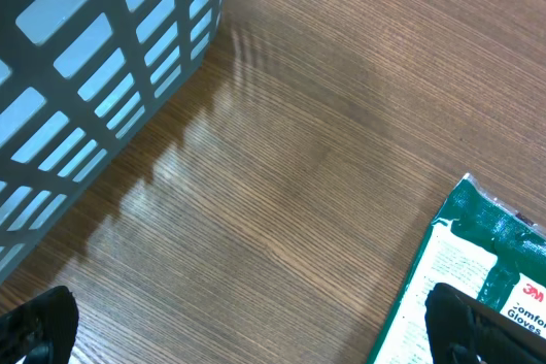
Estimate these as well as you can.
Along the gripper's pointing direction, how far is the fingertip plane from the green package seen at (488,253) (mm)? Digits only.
137
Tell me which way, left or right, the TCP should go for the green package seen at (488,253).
right
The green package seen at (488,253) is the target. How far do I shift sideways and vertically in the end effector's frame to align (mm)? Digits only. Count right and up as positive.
(183, -87)
